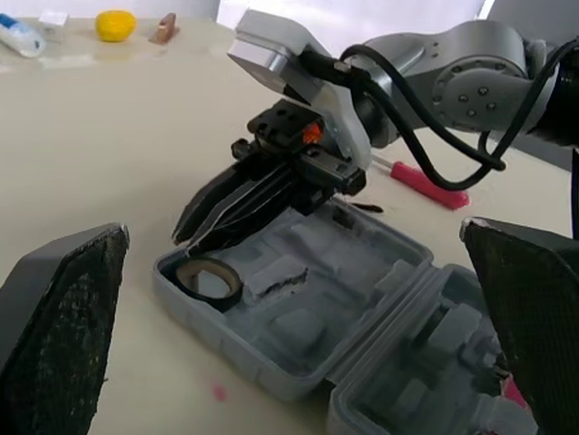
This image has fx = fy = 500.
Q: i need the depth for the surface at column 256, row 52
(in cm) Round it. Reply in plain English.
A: The camera sees the surface at column 256, row 52 at a depth of 24 centimeters.
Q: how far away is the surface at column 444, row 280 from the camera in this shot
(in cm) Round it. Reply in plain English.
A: The surface at column 444, row 280 appears at a camera distance of 36 centimeters.
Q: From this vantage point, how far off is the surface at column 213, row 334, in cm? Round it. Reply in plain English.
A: The z-distance from the camera to the surface at column 213, row 334 is 26 centimeters.
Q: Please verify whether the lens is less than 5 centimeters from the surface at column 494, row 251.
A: no
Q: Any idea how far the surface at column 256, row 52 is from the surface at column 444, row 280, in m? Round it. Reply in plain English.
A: The vector from the surface at column 256, row 52 to the surface at column 444, row 280 has a length of 0.21 meters.
